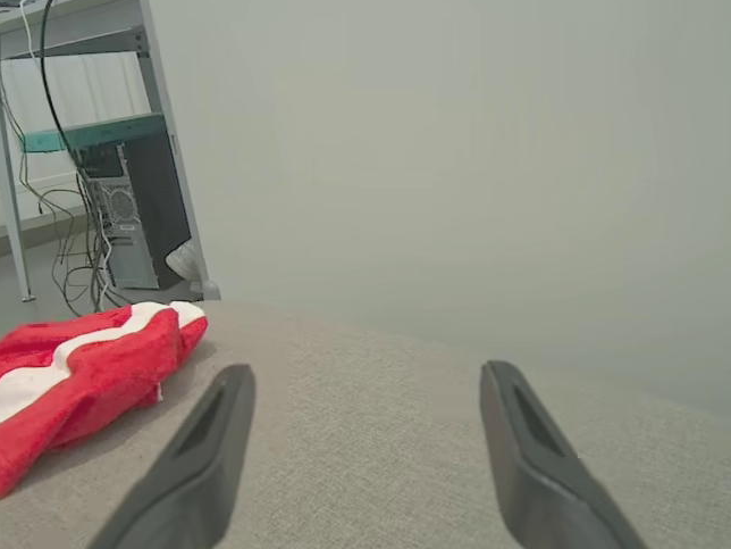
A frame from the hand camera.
I'd like the distance from the camera to the spot at pixel [386, 86]. Give it in millimetres. Digits only. 712
Quick one: depth of the spot at pixel [694, 464]? Give it in millimetres. Digits only. 287
If you measured from the camera, how much farther would the spot at pixel [515, 46] be than the spot at pixel [394, 440]? Give it in millimetres. Digits only. 289
How far would I have to move to get from the spot at pixel [363, 443] to the spot at pixel [386, 86] in a straight line? Give it in millimetres. Digits only. 512
Along the viewing direction, how far away is the spot at pixel [538, 107]? Give it in millimetres. Digits only. 612
Which lies at the greater depth: the spot at pixel [47, 174] or the spot at pixel [363, 443]? spot at pixel [47, 174]
